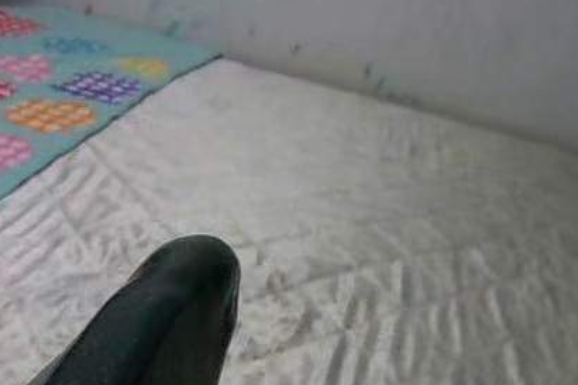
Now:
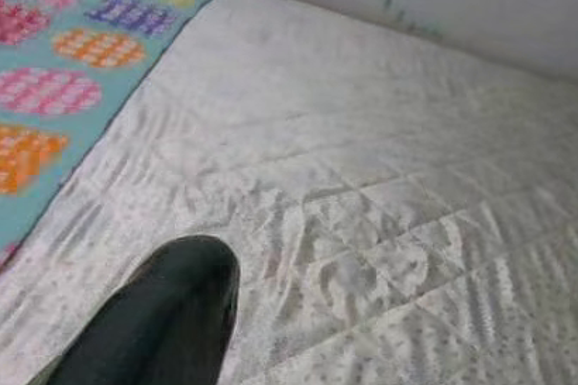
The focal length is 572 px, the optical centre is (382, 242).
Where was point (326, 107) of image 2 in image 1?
[262, 168]
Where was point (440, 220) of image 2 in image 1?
[339, 277]
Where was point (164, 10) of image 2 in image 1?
[131, 82]
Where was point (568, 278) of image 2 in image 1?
[467, 340]
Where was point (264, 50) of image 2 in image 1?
[221, 116]
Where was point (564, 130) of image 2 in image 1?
[528, 192]
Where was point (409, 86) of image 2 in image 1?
[364, 149]
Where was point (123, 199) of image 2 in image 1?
[2, 248]
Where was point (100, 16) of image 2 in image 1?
[65, 87]
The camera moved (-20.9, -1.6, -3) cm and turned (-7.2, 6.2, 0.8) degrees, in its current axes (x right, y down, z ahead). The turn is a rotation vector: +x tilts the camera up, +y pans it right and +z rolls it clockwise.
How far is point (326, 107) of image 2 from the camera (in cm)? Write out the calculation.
Match in image 1: (262, 168)
Lens distortion: small
With the camera's turn undone = (262, 168) rotated by (7.2, -6.2, -0.8) degrees = (190, 92)
Disparity in x = 190 − 326 = -136 px
Pixels from centre = 190 − 382 = -192 px
Depth = (focal length × move right − pixels from centre × move ahead) / disparity = (572 × (-20.9) − (-192) × (-3)) / (-136) = (-11954.8 − 576) / (-136) = -12530.8 / (-136) = 92.1 cm
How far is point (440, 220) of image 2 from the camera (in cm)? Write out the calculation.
Match in image 1: (339, 277)
Lens distortion: small
With the camera's turn undone = (339, 277) rotated by (7.2, -6.2, -0.8) degrees = (276, 206)
Disparity in x = 276 − 440 = -164 px
Pixels from centre = 276 − 382 = -106 px
Depth = (focal length × move right − pixels from centre × move ahead) / disparity = (572 × (-20.9) − (-106) × (-3)) / (-164) = (-11954.8 − 318) / (-164) = -12272.8 / (-164) = 74.8 cm
